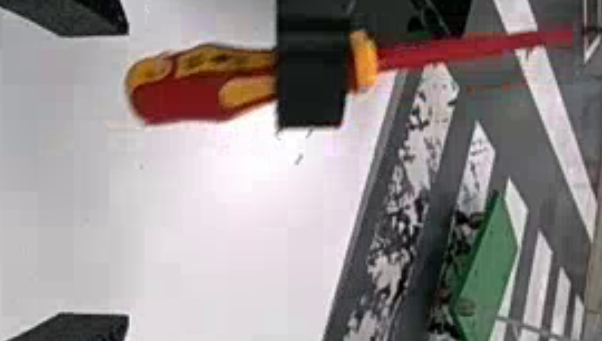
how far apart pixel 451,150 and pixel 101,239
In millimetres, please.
Around 2498 mm.
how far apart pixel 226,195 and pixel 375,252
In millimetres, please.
Around 1700 mm.
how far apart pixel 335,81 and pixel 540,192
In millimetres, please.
Around 4418 mm.
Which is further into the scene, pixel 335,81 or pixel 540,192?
Pixel 540,192.
